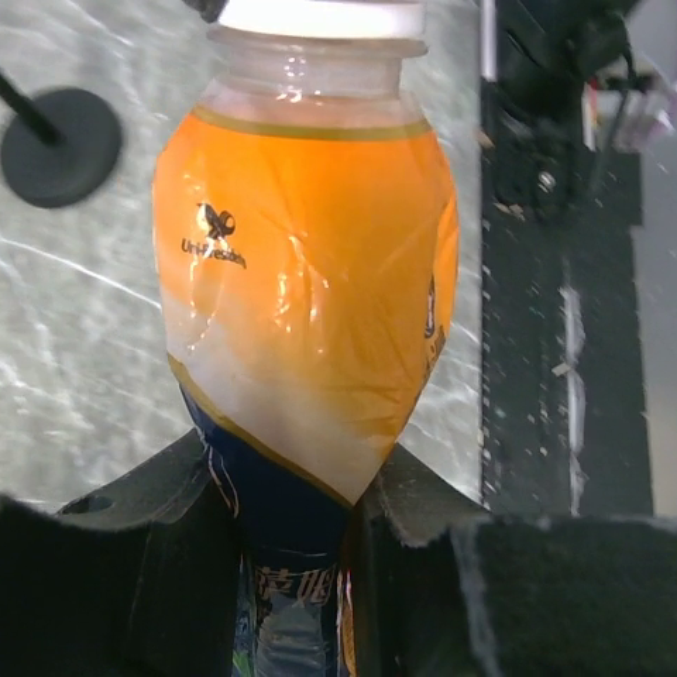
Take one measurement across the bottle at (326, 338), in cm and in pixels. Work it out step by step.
Physical size: about 4.5 cm
Endpoints: (167, 338), (444, 338)
Size in pixels = 444 - 167 = 277 px
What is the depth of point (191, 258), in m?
0.083
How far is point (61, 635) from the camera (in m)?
0.051
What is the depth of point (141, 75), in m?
0.504
